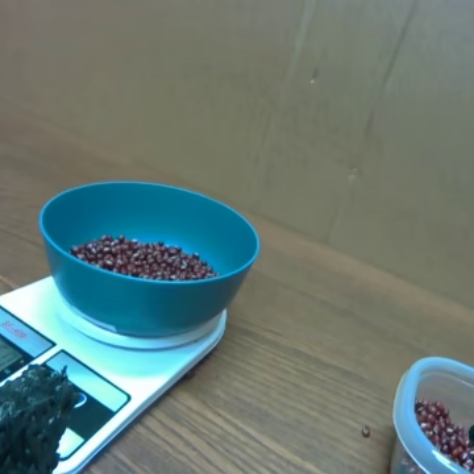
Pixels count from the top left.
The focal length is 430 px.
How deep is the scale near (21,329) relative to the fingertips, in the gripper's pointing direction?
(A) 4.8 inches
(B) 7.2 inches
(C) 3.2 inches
(B) 7.2 inches
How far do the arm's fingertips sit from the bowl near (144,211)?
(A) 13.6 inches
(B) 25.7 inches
(A) 13.6 inches
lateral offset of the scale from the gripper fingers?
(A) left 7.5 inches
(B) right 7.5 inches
(A) left 7.5 inches
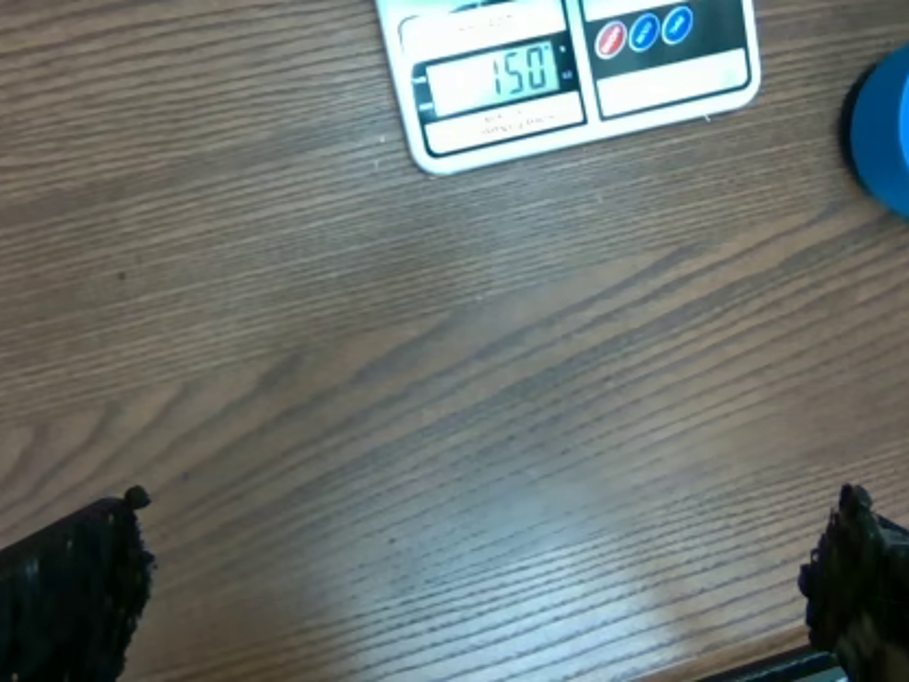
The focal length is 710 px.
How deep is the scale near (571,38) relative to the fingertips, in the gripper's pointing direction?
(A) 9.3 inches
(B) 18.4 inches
(A) 9.3 inches
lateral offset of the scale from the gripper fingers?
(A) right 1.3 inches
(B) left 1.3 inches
(A) right 1.3 inches
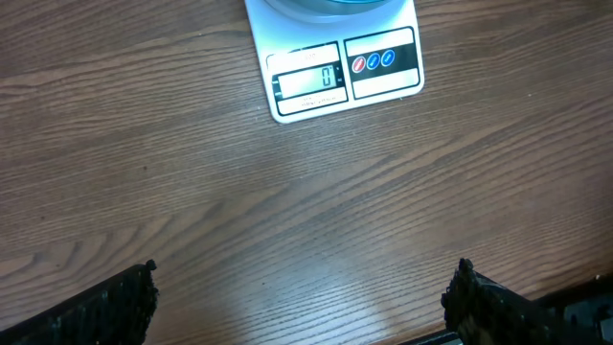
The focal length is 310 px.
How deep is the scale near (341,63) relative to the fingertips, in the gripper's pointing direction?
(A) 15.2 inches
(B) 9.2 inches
(B) 9.2 inches
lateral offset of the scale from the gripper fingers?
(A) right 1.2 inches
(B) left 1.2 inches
(A) right 1.2 inches
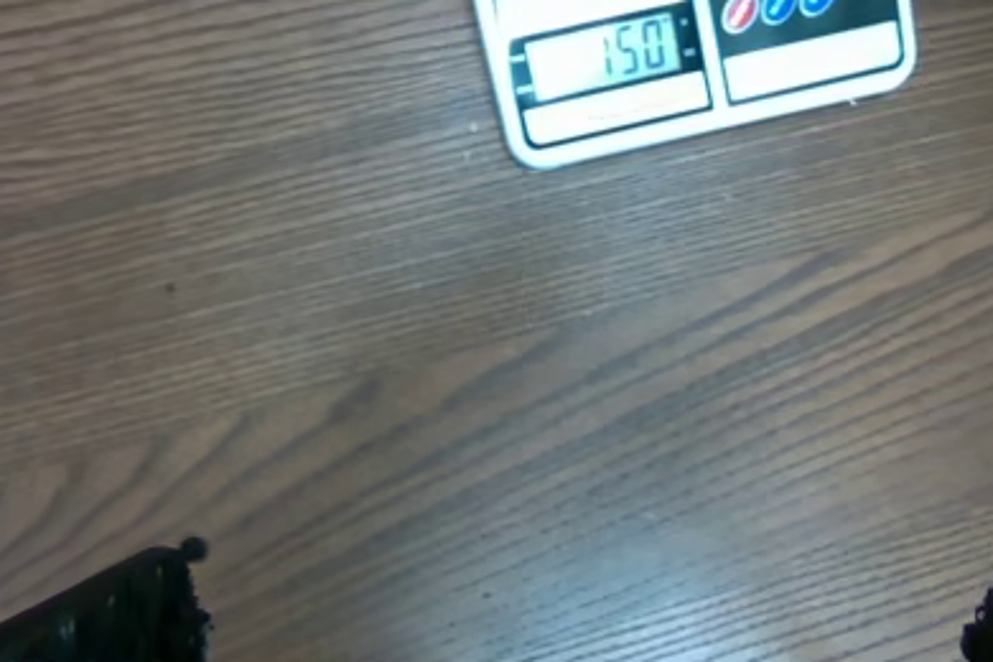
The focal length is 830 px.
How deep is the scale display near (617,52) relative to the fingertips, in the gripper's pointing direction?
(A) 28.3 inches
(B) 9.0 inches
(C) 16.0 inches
(B) 9.0 inches
